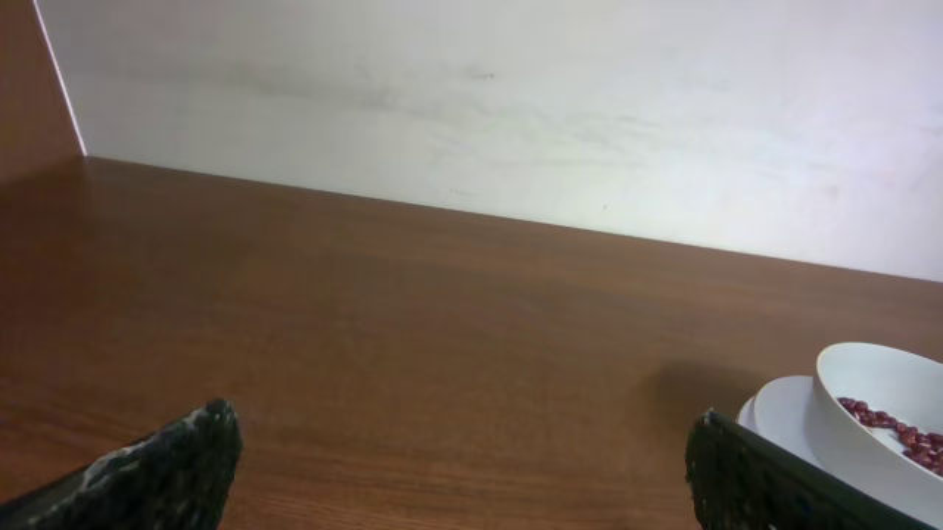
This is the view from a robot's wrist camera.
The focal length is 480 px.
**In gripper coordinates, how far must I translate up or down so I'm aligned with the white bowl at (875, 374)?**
down 12.6 centimeters

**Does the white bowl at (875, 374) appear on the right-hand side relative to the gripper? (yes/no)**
yes

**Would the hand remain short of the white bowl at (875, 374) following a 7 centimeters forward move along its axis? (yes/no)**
yes

